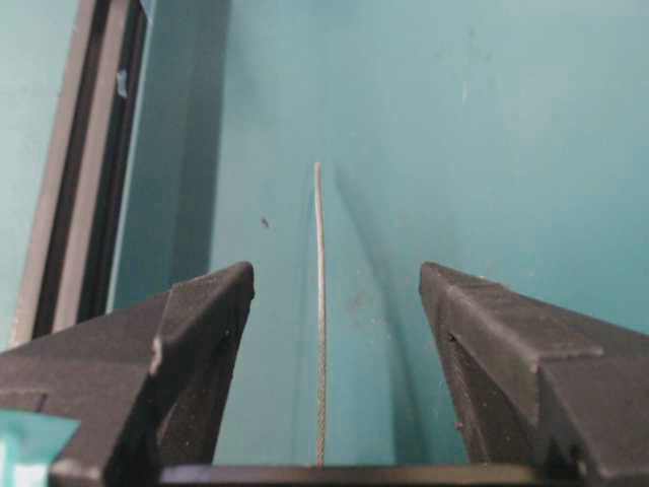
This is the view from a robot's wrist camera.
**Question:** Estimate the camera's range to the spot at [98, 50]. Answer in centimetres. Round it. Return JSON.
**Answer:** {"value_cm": 24}

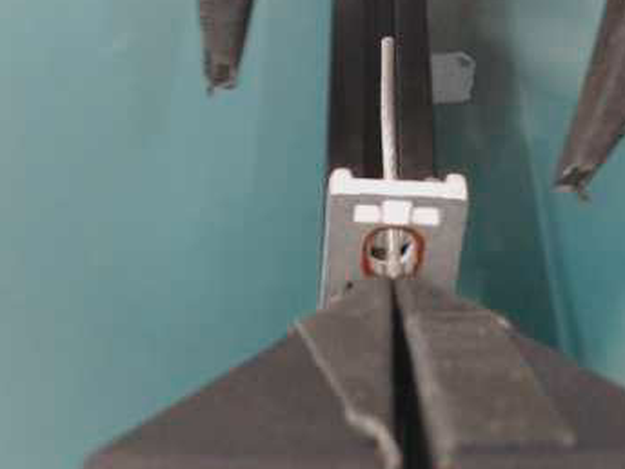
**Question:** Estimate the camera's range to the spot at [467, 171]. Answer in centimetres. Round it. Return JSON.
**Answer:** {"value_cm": 26}

